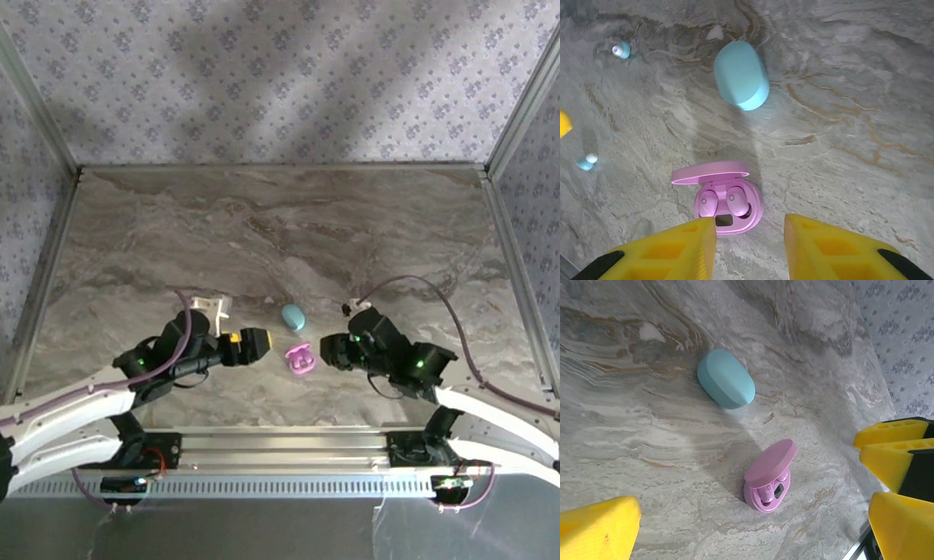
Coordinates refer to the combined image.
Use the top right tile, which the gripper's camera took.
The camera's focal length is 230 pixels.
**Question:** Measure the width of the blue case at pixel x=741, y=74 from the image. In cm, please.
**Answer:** 4.1 centimetres

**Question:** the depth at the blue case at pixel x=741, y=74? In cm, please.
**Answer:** 18.2 centimetres

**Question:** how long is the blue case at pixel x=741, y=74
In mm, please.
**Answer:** 60 millimetres

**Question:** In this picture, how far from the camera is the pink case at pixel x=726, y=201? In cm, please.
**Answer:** 16.9 centimetres

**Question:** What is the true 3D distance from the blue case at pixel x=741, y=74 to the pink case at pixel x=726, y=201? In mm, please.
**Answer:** 99 millimetres

